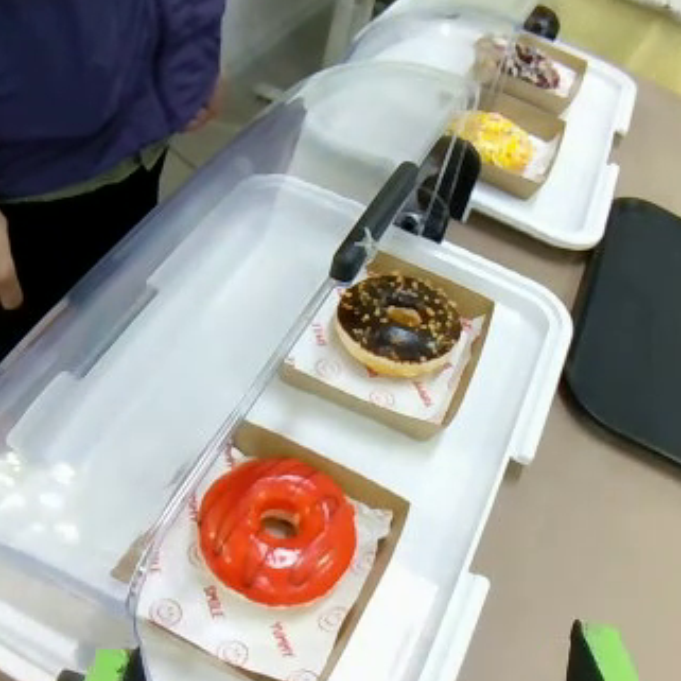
Looking through the camera, the donut near [278, 522] is about 44.1 cm away.
A grasp on the donut near [278, 522] requires a jaw opening of about 8.8 cm.
